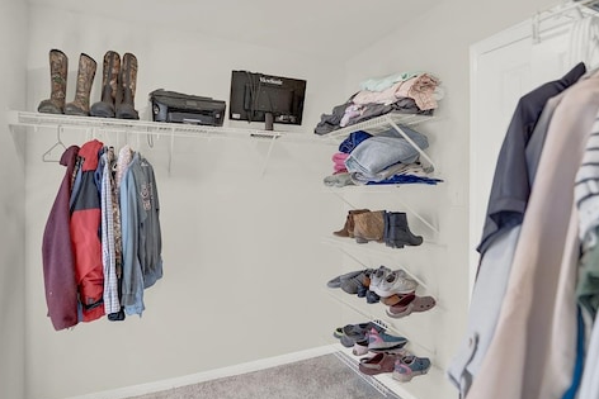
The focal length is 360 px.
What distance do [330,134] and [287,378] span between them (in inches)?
66.2

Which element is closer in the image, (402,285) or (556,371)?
(556,371)

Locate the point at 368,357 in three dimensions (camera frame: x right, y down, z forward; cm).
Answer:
(39, 91, 208)

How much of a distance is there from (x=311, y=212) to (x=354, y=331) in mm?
912

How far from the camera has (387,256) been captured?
237 centimetres

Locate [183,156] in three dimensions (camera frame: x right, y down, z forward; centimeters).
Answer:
(-77, -29, 234)

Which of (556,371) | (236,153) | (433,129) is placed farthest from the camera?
(236,153)

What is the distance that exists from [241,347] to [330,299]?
0.77 metres

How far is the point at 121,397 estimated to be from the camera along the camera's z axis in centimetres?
223

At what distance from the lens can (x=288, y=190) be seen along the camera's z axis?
269 centimetres

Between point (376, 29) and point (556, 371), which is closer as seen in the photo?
point (556, 371)

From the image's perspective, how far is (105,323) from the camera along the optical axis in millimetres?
2208

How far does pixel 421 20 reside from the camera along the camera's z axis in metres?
2.09

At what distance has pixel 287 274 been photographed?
107 inches

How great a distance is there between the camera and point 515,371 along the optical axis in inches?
23.3

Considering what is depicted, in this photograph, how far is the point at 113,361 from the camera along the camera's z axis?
222 centimetres

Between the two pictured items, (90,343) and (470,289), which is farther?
(90,343)

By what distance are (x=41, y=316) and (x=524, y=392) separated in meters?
2.38

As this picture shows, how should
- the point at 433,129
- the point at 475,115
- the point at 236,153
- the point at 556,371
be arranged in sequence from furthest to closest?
the point at 236,153 → the point at 433,129 → the point at 475,115 → the point at 556,371

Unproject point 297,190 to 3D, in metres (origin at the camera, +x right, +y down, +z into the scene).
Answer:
(-0.02, -0.07, 2.72)

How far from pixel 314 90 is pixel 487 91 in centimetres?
136

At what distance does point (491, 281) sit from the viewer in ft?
2.20

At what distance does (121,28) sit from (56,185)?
3.36 ft
